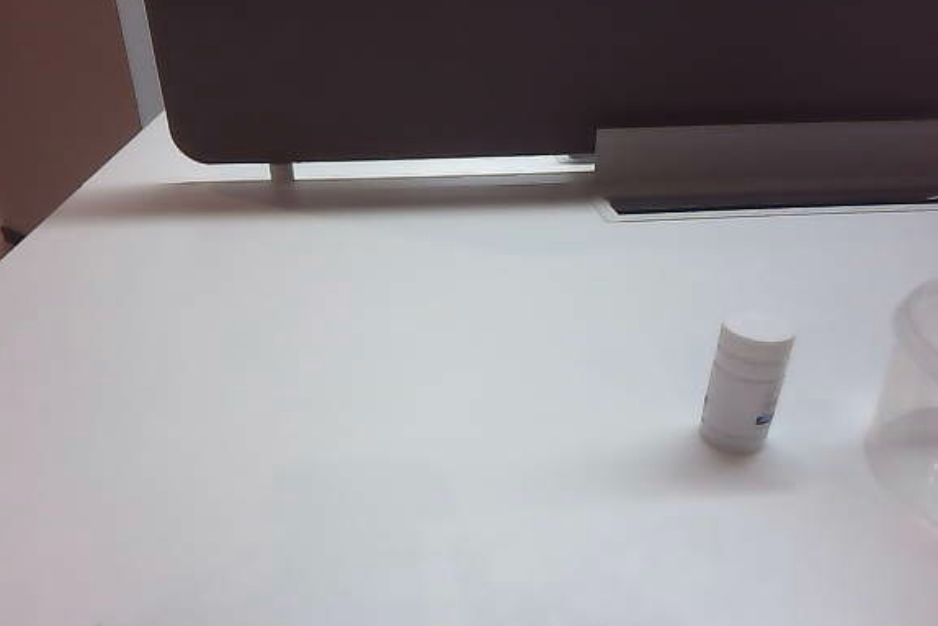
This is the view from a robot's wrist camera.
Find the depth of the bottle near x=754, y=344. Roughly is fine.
I'd say 0.34 m.
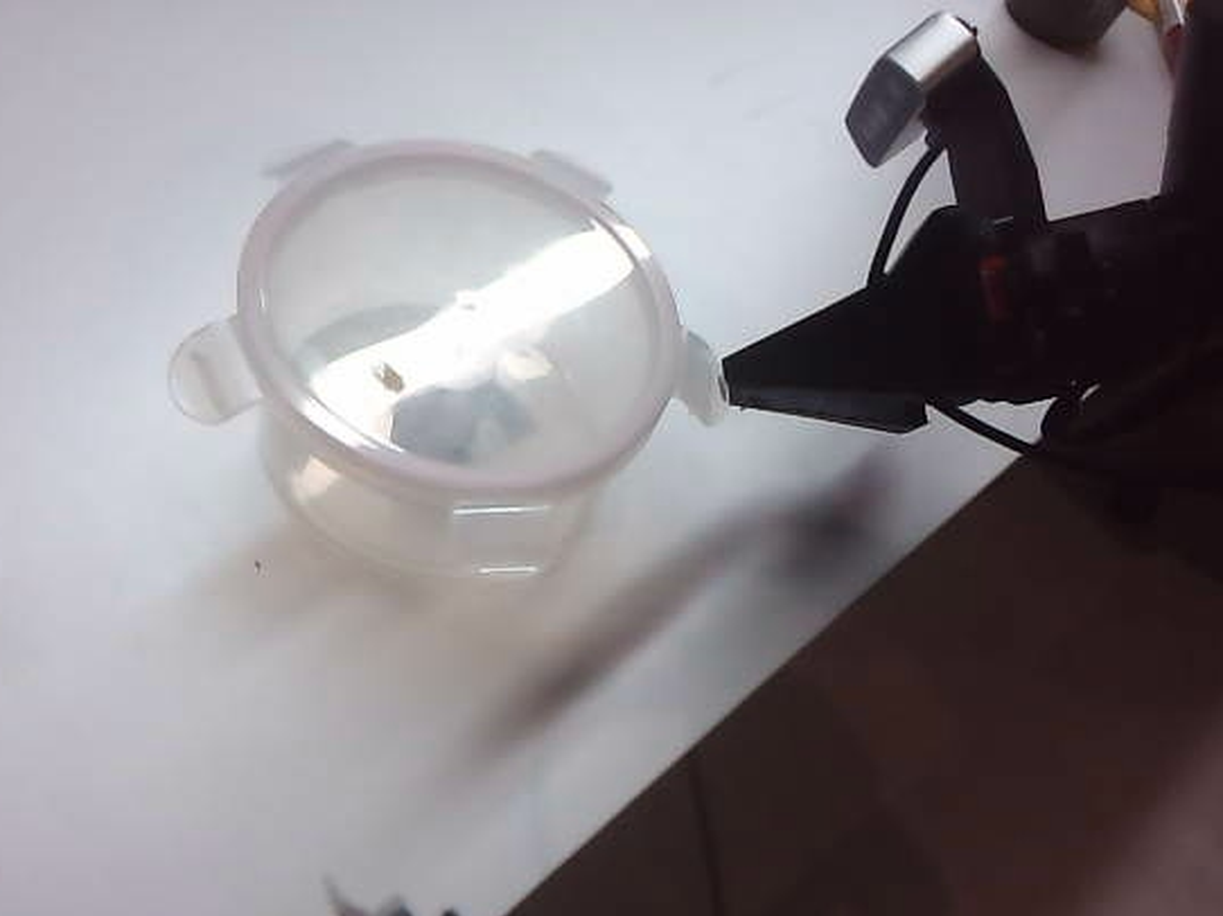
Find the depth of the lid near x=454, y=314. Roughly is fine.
I'd say 0.39 m.
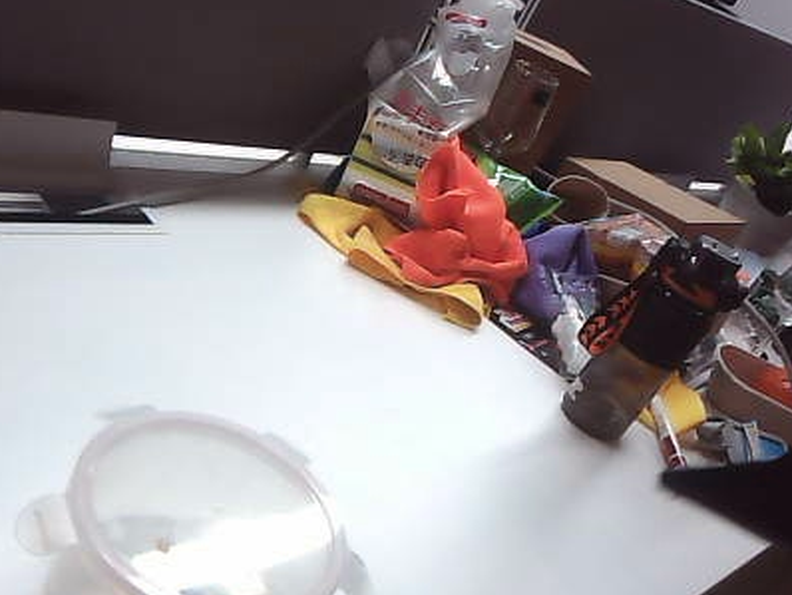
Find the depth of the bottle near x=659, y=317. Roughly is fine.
I'd say 0.86 m.
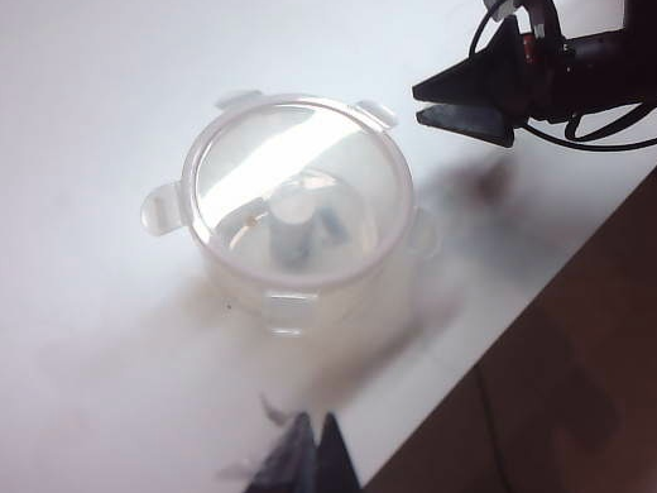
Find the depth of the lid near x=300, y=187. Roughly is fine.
I'd say 0.40 m.
